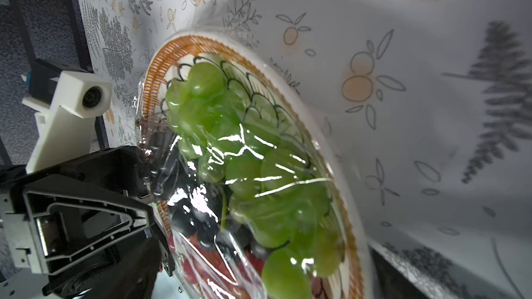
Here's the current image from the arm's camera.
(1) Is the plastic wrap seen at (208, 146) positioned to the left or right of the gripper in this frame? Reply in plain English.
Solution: In this image, the plastic wrap seen at (208, 146) sits on the gripper's left.
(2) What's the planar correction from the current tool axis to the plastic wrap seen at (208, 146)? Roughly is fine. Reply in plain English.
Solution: The alignment correction needed for the plastic wrap seen at (208, 146) in the end effector's frame is 2 centimeters left and 3 centimeters up.
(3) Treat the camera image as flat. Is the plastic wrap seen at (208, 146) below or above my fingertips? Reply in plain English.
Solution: The plastic wrap seen at (208, 146) appears above the fingertips in the camera image.
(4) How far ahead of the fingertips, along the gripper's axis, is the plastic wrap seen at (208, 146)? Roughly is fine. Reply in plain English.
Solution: Measured along the approach axis, the fingertips are short of the plastic wrap seen at (208, 146) by 3 centimeters.
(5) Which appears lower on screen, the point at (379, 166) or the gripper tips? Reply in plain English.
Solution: In the camera image, the gripper tips appear lower than the point at (379, 166).
